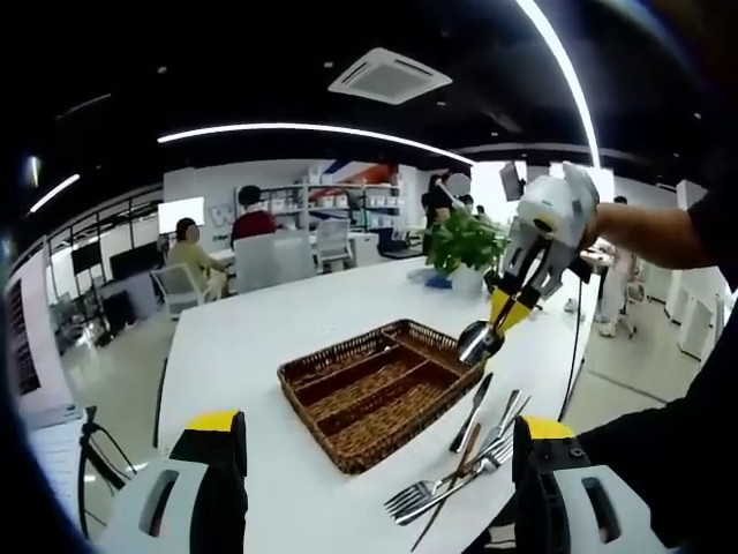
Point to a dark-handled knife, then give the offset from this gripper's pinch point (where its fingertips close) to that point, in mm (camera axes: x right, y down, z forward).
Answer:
[471, 412], offset (157, 148, 246)

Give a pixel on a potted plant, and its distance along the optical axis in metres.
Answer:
(466, 247), 0.825 metres

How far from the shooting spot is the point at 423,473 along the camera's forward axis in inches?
10.50

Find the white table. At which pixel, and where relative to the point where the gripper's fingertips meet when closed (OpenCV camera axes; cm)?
(255, 346), offset (-33.8, 8.0, 45.9)

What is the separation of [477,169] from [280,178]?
4401 mm

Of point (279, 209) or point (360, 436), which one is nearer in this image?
point (360, 436)

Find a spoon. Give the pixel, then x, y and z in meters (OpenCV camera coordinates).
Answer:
(476,343), at (0.099, 0.047, 0.237)

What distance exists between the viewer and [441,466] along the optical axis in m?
0.27

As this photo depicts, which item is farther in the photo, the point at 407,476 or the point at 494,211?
the point at 494,211

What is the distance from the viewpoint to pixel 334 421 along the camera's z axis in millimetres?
331

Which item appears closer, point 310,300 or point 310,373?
point 310,373

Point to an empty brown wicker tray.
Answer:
(370, 390)

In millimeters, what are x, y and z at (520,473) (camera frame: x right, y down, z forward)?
(54, 69, 65)

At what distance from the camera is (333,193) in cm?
498.4

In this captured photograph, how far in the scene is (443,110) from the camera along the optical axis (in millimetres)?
2708

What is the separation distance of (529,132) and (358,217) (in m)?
3.56

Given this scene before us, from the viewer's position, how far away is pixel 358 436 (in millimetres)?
329

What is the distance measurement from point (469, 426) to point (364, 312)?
525 mm

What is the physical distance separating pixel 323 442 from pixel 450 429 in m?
0.20

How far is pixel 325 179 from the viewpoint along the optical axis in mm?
4880

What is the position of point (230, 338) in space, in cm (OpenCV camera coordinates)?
(-45.4, 12.0, 61.9)

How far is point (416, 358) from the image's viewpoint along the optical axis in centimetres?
47.7
